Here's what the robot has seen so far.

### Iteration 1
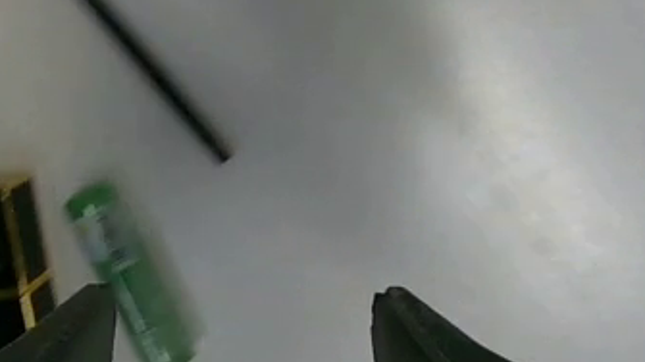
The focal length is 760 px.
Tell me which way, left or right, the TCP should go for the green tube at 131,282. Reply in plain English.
My answer: left.

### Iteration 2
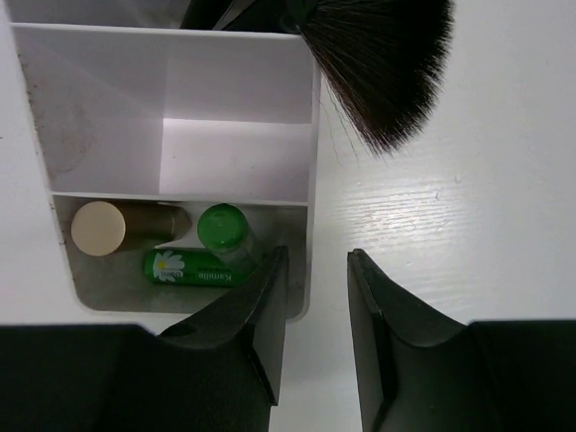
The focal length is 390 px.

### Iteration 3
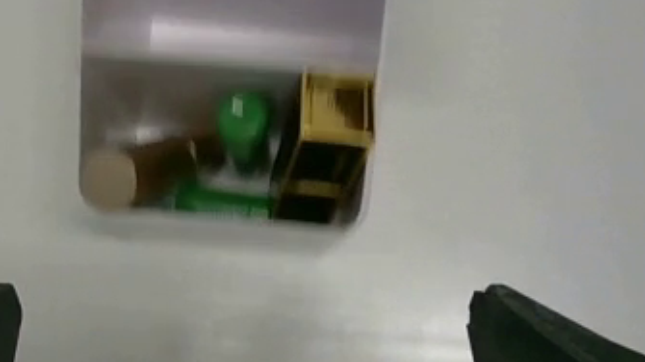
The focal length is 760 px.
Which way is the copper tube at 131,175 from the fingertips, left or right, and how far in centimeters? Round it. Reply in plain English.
Close to 3 centimetres left.
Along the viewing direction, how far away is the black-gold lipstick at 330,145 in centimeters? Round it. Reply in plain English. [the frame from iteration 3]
It's roughly 23 centimetres from the lens.
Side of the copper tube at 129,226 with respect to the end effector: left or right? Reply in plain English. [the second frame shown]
Hmm, left.
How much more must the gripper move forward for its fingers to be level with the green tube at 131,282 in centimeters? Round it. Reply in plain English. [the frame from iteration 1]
6 centimetres in the pointing direction.
